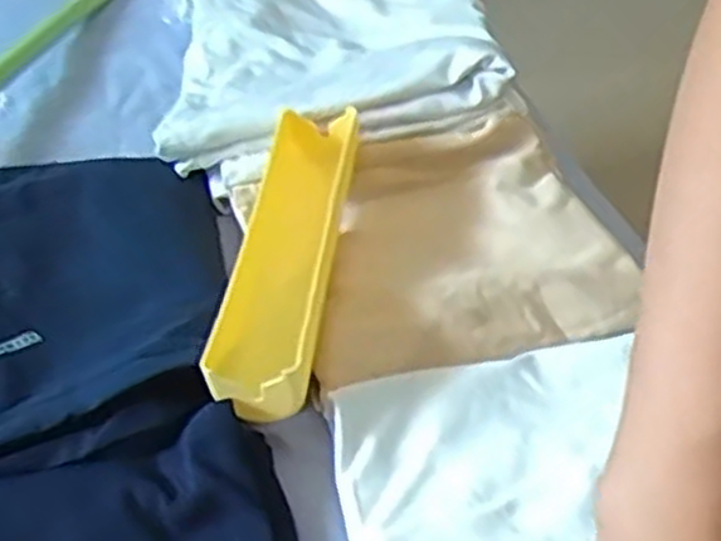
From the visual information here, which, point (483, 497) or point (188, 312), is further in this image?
point (188, 312)

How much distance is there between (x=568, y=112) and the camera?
1991 millimetres

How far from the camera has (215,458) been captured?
1.644 ft

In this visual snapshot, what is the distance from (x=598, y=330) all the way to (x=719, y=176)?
272mm

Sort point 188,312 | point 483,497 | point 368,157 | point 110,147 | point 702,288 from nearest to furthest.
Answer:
1. point 702,288
2. point 483,497
3. point 188,312
4. point 368,157
5. point 110,147

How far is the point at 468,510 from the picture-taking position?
0.488 metres

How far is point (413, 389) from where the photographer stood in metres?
0.545

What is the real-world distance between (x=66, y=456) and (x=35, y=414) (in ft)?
0.095

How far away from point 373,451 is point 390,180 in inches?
9.85

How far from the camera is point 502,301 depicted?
586mm

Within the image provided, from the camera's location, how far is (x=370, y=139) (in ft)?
2.278

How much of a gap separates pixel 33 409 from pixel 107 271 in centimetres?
11.9

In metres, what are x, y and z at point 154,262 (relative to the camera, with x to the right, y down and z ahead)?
(-0.138, -0.005, 0.619)

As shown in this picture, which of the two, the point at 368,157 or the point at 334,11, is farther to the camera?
the point at 334,11

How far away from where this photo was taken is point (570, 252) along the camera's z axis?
2.045 feet

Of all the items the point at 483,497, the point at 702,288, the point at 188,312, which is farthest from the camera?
the point at 188,312

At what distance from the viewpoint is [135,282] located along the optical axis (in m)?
0.586

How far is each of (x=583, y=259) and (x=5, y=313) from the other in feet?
1.219

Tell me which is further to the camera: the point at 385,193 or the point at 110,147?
the point at 110,147

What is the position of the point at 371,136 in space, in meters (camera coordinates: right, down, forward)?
(0.008, -0.099, 0.694)

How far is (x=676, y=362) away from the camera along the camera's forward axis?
1.073ft

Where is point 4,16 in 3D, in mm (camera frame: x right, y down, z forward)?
(-370, -263, 974)

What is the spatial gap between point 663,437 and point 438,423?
0.217 m
